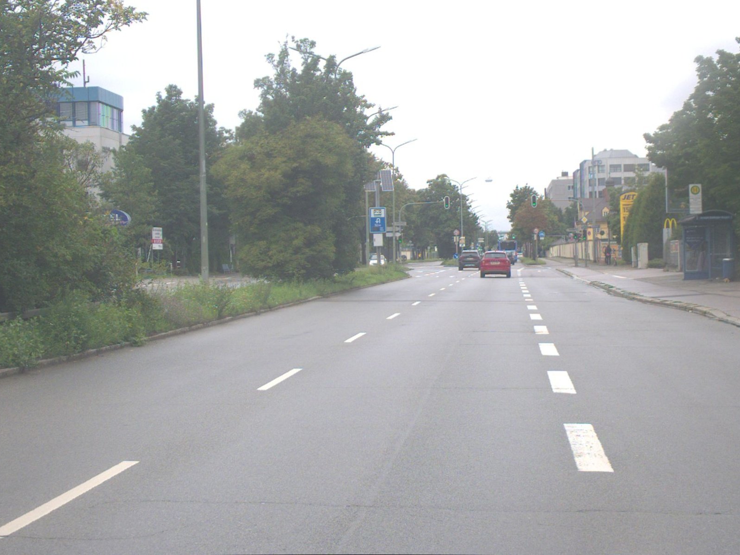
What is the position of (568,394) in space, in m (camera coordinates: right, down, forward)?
(2.09, 1.22, 16.70)

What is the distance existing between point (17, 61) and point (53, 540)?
1166 centimetres

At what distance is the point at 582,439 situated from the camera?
12786 mm

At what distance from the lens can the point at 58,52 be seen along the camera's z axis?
20.3 meters

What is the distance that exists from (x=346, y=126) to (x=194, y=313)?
84.2 feet

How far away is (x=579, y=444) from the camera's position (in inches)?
488

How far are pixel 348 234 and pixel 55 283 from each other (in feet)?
106

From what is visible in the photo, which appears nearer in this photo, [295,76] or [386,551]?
[386,551]

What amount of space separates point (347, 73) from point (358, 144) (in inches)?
152

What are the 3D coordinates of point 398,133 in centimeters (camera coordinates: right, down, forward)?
(110, -548, 6070)

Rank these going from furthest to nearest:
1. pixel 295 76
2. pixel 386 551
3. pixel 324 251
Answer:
1. pixel 295 76
2. pixel 324 251
3. pixel 386 551

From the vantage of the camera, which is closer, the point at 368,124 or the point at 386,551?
the point at 386,551

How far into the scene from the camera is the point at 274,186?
51857mm

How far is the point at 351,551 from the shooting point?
7992mm

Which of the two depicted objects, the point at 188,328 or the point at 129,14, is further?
the point at 188,328

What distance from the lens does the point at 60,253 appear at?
21.7 meters

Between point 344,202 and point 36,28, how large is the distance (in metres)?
34.2

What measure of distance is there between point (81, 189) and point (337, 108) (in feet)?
106

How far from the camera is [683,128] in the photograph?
232ft

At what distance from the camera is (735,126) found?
55.2 meters

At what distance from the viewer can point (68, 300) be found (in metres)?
22.2

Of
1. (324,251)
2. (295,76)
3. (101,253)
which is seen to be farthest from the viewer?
(295,76)

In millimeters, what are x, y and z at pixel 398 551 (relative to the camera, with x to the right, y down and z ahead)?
(145, 1380, 8035)
